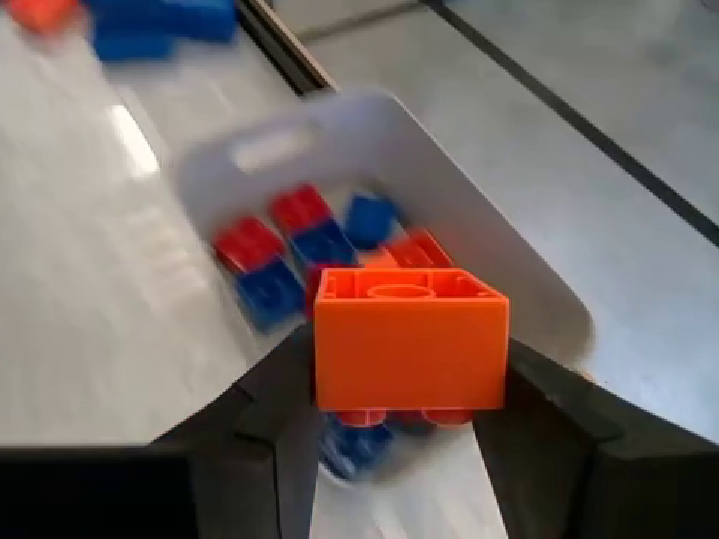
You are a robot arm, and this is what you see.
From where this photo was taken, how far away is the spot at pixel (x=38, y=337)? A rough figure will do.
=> roughly 276 mm
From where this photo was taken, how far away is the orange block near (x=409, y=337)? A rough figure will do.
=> roughly 83 mm
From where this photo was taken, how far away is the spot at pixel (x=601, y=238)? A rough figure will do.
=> roughly 1417 mm
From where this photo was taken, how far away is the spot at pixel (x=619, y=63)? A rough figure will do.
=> roughly 1854 mm
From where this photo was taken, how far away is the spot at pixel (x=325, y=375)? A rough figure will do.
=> roughly 84 mm
